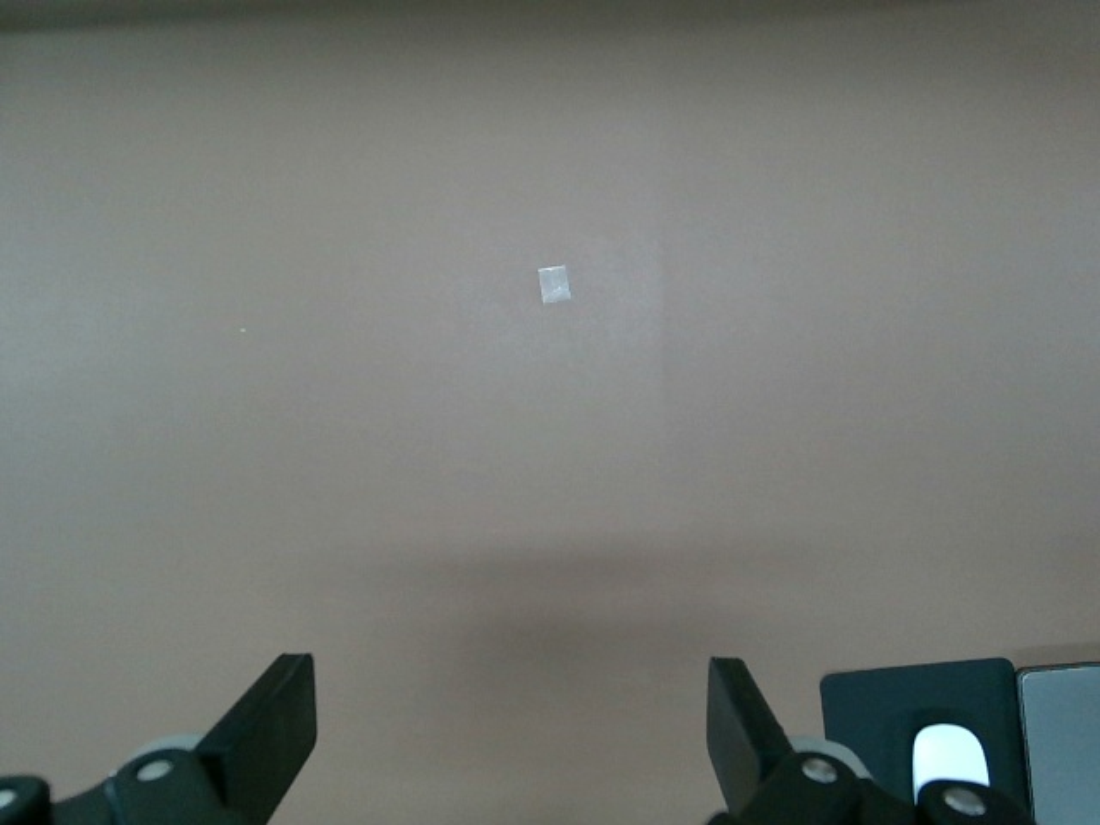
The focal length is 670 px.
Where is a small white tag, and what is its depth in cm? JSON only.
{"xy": [552, 275], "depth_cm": 57.3}
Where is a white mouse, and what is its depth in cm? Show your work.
Position in the image: (949, 751)
Opposite edges: (913, 764), (982, 750)
Size in the image = sqrt((982 - 913)**2 + (764 - 750)**2) = 70 px
True size ~ 5.6 cm
Distance from the camera = focal length * true size / size in the image = 670 * 5.6 / 70 = 53.6 cm
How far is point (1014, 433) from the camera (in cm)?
55.4
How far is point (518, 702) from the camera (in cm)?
58.4
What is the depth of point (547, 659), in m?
0.582
